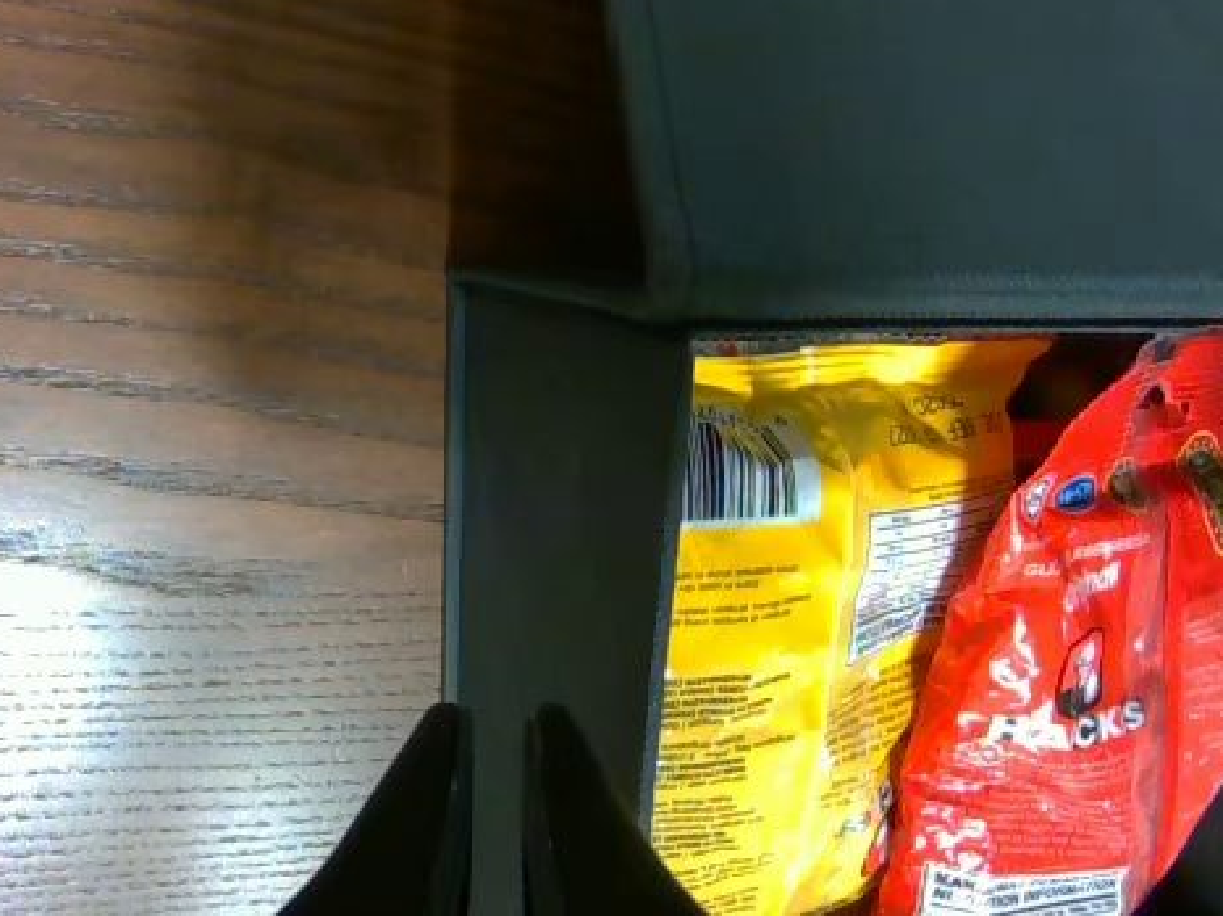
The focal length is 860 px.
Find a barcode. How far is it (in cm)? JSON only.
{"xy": [738, 471], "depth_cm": 13.8}
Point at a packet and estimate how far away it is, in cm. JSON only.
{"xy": [1106, 649], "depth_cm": 15.8}
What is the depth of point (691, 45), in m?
0.09
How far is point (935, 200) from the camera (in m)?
0.09
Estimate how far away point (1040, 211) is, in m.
0.10
